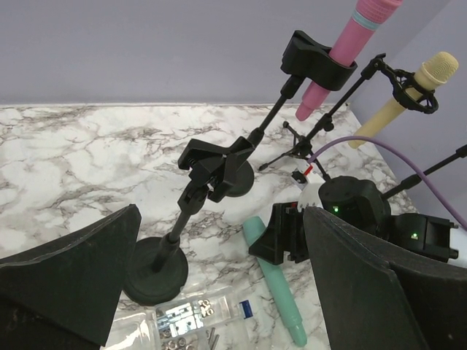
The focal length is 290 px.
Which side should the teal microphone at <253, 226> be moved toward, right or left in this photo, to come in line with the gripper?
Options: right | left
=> left
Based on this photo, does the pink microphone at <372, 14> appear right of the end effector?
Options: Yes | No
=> Yes
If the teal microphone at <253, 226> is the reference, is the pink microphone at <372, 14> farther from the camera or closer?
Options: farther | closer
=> closer
